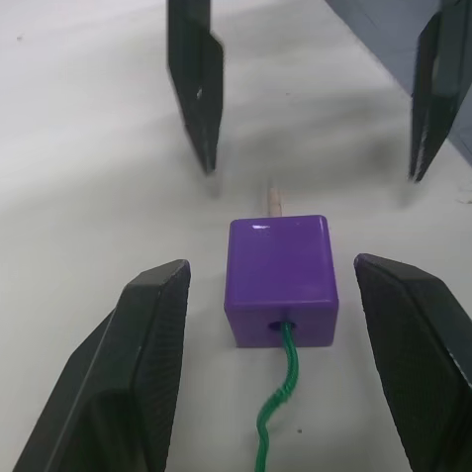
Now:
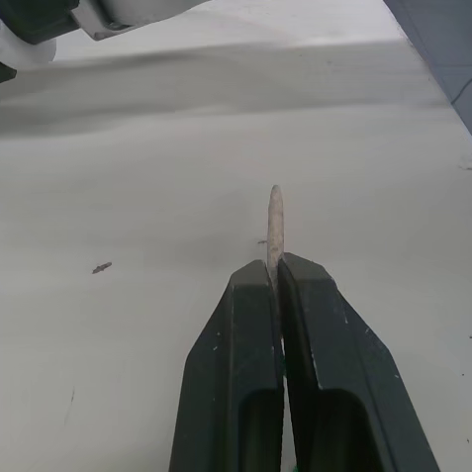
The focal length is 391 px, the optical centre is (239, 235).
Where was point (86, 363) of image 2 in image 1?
out of view
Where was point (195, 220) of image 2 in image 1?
hidden
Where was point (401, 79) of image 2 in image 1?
[373, 102]
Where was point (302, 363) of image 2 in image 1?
on the gripper
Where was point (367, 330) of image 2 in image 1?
on the gripper
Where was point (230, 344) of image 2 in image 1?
on the gripper
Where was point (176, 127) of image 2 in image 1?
[123, 205]
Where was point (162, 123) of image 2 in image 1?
[106, 202]
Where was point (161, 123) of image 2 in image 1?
[105, 202]
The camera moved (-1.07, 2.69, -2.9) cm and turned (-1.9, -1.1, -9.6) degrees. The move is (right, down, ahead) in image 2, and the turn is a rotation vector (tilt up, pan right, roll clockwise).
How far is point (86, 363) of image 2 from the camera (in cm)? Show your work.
Same point in image 1: out of view, so can't triangulate
Estimated depth ~ 12.0 cm
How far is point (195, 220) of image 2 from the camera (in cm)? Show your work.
Same point in image 1: hidden, so can't triangulate
Estimated depth ~ 15.2 cm
